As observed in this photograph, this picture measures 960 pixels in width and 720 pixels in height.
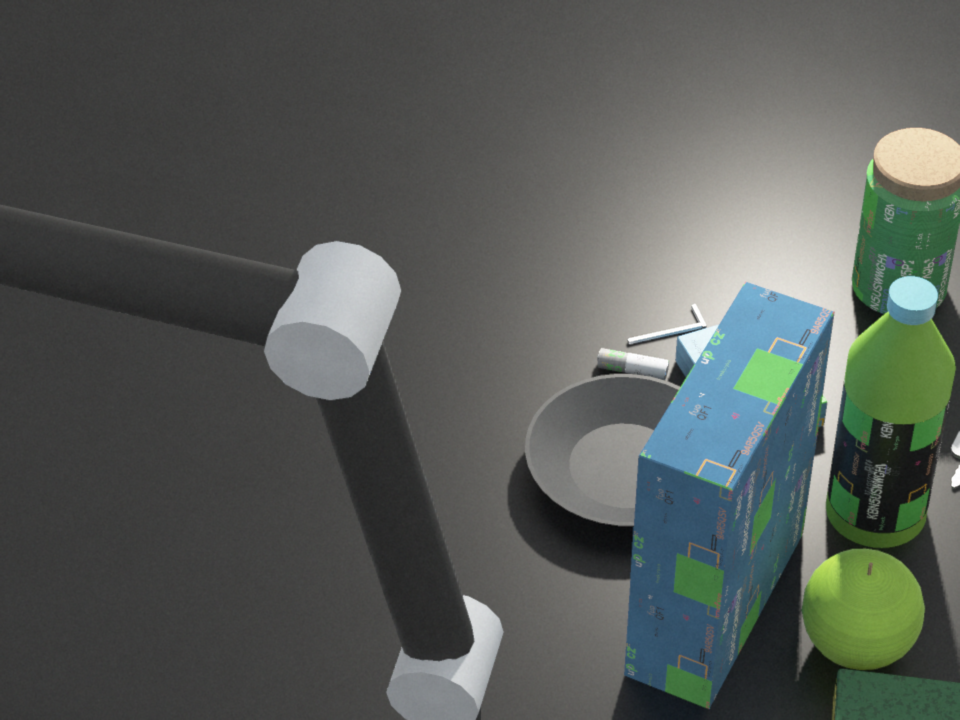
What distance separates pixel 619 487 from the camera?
1711mm

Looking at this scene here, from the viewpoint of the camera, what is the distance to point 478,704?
4.665 ft

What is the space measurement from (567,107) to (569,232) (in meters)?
0.146

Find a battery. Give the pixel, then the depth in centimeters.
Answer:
(632,363), 178.1 centimeters

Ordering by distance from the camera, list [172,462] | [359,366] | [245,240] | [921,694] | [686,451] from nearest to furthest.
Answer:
[359,366]
[686,451]
[921,694]
[172,462]
[245,240]

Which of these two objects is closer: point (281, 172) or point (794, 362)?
point (794, 362)

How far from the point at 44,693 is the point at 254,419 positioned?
26.7 cm

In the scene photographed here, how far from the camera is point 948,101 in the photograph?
1.999 meters

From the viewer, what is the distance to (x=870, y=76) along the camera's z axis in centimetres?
202.1

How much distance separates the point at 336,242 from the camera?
1263mm

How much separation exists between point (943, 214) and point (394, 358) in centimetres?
40.5

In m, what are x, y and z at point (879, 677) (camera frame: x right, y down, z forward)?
(0.252, 0.200, 1.566)

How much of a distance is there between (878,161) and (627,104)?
301mm

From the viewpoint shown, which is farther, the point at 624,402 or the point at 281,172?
the point at 281,172

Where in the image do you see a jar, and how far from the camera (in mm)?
(908, 215), 1750 mm

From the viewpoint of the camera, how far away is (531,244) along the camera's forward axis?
188.5 cm

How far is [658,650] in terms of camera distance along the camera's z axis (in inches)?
61.78

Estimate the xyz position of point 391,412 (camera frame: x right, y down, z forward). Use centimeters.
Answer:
(-4.6, 2.7, 129.0)

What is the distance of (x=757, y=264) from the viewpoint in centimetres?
186.9
